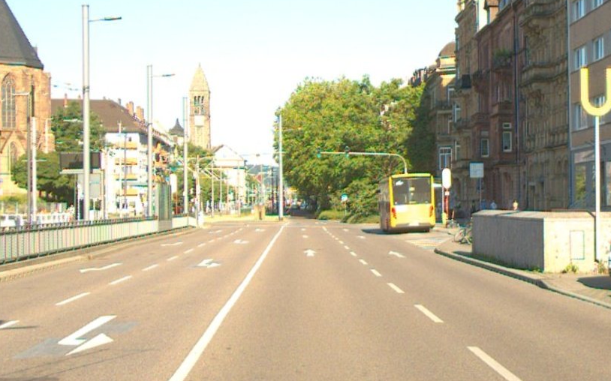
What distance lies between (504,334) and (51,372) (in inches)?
220

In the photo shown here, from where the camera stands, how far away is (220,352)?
12.8m

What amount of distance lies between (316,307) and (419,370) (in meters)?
7.47

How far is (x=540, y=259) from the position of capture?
2773 centimetres

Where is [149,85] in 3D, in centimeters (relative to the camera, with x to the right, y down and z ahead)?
(-842, -546, 6694)

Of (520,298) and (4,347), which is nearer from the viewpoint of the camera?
(4,347)

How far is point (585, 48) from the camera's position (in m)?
68.9

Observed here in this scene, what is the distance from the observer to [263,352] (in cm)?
1288

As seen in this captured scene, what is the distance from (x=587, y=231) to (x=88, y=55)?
82.6 ft

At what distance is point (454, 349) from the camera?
13.1m

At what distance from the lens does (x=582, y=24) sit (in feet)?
227

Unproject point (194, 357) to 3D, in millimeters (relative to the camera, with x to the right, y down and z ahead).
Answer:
(-1117, 1616, 12453)

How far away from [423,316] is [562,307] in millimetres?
2877

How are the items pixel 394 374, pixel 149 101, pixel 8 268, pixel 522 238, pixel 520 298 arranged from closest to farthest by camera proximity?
pixel 394 374 < pixel 520 298 < pixel 522 238 < pixel 8 268 < pixel 149 101

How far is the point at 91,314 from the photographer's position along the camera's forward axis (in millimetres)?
18674

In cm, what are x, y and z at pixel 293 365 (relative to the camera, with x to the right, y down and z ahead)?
(-12, 161, 1174)

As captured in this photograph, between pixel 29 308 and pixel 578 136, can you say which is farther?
pixel 578 136

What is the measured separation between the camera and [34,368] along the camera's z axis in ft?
40.3

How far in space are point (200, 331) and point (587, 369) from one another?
5468mm

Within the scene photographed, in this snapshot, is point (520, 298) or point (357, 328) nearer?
point (357, 328)

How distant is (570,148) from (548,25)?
952 cm

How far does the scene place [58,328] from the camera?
16.6m

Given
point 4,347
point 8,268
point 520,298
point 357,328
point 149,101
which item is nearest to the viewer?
point 4,347
